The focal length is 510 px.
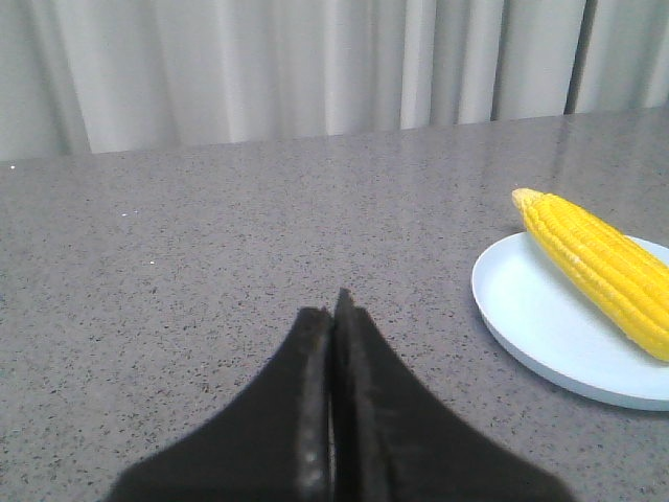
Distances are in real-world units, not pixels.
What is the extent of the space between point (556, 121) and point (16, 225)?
2.219 ft

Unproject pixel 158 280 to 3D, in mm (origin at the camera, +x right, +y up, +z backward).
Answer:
(-145, -44, -423)

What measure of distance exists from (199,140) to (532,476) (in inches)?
27.40

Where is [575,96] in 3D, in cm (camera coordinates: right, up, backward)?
(35.2, 19.2, -75.7)

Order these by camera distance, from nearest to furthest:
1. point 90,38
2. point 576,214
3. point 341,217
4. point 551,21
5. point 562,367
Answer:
point 562,367 → point 576,214 → point 341,217 → point 90,38 → point 551,21

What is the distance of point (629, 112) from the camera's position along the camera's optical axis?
0.749m

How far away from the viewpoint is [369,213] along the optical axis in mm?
510

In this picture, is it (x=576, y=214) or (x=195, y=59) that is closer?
(x=576, y=214)

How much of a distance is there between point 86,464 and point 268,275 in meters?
0.187

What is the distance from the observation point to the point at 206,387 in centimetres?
32.4

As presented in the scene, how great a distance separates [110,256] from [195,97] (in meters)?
0.295

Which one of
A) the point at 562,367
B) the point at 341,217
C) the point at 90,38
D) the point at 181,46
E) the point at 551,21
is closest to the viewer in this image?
the point at 562,367

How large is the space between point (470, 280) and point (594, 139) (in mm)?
370

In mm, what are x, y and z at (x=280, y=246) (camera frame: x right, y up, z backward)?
(-49, -17, -463)

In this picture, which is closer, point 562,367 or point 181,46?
point 562,367

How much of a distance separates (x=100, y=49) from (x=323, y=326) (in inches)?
24.49

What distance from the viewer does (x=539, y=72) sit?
0.731 metres

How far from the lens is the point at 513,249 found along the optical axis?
0.423 m

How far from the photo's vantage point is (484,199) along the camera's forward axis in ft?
1.746

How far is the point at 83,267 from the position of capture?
44.4 cm

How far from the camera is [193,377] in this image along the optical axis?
1.086 ft

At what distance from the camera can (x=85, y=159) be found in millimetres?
655

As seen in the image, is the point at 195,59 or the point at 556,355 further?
the point at 195,59
